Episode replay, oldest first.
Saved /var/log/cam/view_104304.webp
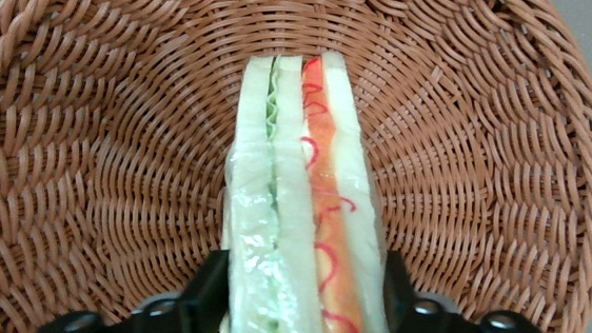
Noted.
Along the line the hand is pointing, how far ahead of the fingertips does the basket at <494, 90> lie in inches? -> 2 inches along the approach axis.
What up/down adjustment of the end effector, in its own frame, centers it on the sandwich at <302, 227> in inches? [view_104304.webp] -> Jog 1 inch up.
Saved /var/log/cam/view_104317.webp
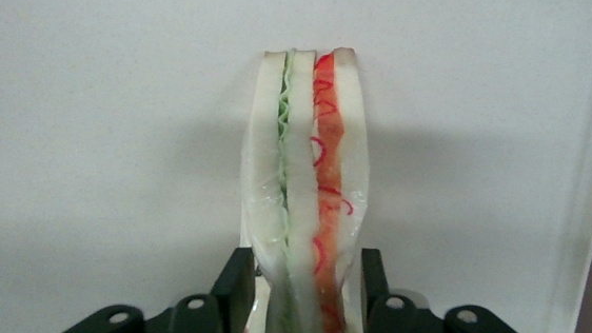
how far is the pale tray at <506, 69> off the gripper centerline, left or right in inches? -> Something like 4 inches right.
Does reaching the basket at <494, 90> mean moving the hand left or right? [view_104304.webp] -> Right for the basket at <494, 90>.
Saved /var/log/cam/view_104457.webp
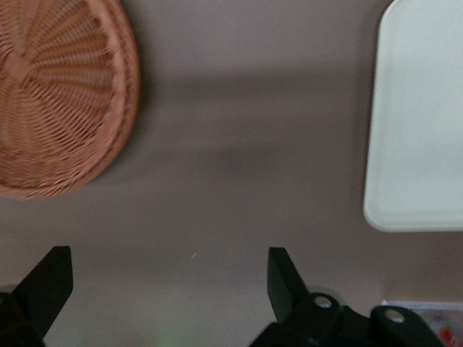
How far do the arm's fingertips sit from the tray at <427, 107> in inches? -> That's about 13 inches.
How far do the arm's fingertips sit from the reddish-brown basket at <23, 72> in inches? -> The gap is 13 inches.
